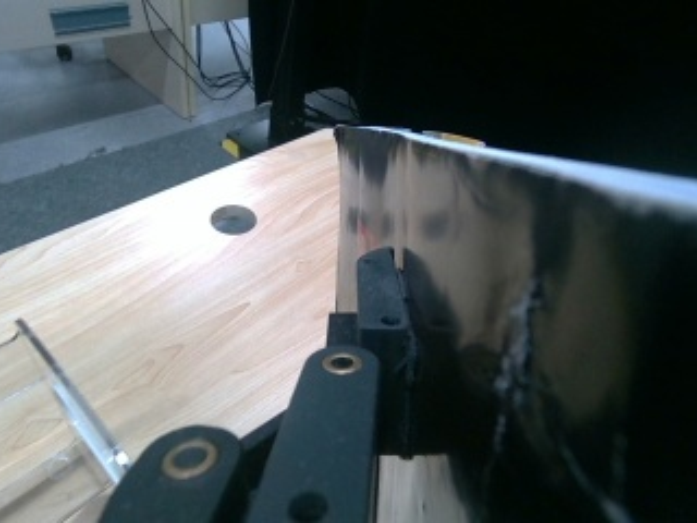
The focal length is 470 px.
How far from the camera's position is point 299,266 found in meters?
0.490

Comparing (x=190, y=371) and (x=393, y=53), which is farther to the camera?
(x=393, y=53)

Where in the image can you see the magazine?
(593, 360)

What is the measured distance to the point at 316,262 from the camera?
1.638 feet

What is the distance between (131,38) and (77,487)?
5.971ft

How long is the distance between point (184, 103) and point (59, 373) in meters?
1.694

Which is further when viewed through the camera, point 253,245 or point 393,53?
point 393,53

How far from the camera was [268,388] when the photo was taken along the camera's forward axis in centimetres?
38.8

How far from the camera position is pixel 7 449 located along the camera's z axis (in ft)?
1.064

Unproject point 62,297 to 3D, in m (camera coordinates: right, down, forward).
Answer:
(-0.252, 0.032, 0.418)

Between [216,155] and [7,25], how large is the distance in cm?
63.2

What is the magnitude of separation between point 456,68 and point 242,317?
1.218 m

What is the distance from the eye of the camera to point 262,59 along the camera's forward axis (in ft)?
5.000

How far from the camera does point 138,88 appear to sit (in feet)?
6.068

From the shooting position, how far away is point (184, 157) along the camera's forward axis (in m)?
1.577

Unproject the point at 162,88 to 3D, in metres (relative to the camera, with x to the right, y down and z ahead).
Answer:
(-0.689, -0.641, 1.755)

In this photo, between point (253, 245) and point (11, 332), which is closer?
point (11, 332)

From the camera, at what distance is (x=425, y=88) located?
4.957 feet
